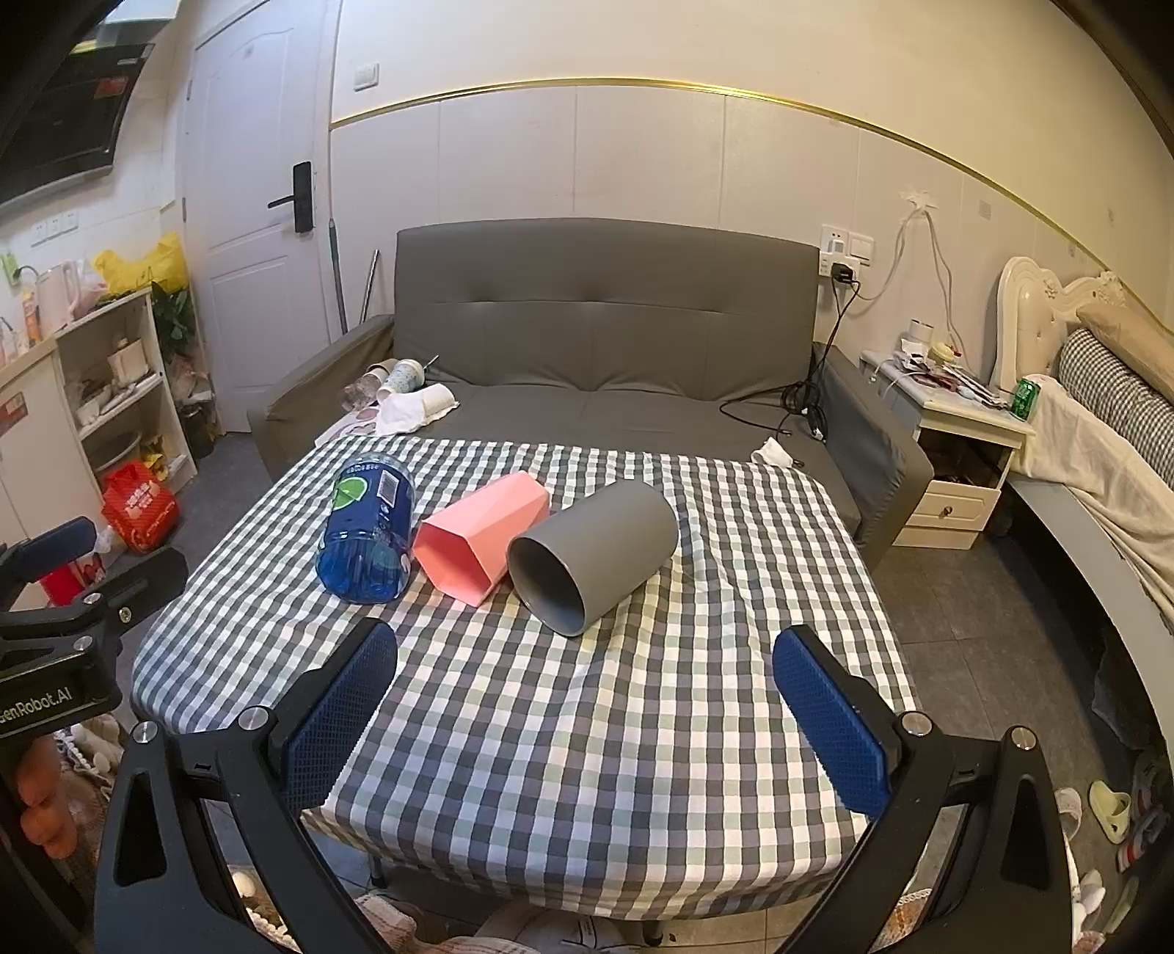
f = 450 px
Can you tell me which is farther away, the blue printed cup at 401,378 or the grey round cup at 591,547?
blue printed cup
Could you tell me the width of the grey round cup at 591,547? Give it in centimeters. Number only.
6.6
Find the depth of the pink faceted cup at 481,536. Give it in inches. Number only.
10.8
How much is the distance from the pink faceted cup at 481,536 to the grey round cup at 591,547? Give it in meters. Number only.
0.070
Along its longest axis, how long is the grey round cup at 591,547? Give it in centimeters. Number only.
11.7
